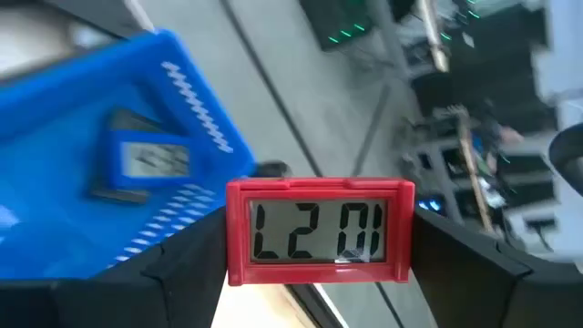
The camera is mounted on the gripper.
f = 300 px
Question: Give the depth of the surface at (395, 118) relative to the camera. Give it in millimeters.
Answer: ~3857 millimeters

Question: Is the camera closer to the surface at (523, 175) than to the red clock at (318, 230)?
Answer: no

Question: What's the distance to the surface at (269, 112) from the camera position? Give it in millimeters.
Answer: ~1770 millimeters

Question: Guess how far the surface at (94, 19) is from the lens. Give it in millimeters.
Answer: ~192 millimeters

